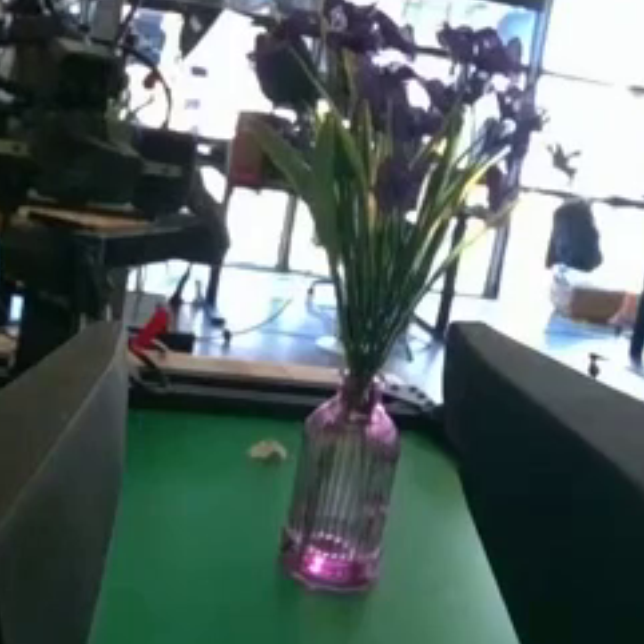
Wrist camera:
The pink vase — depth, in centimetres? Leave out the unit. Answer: 49.9
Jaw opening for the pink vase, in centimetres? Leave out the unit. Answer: 5.6
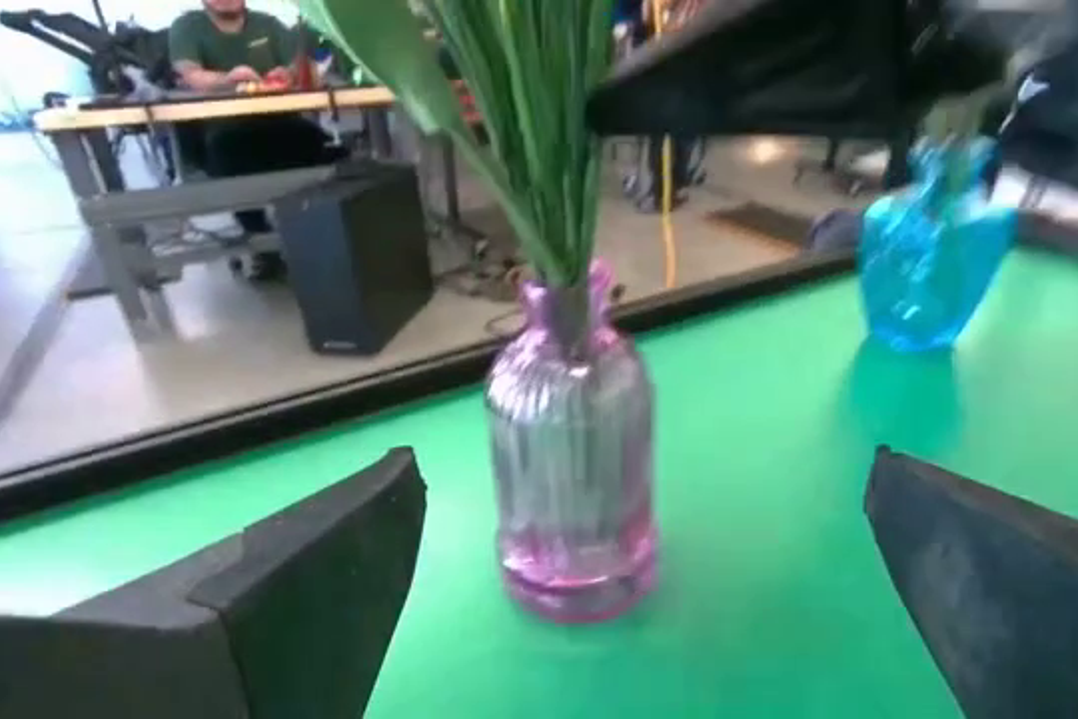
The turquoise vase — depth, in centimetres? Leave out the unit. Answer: 37.9
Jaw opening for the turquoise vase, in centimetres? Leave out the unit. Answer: 8.7
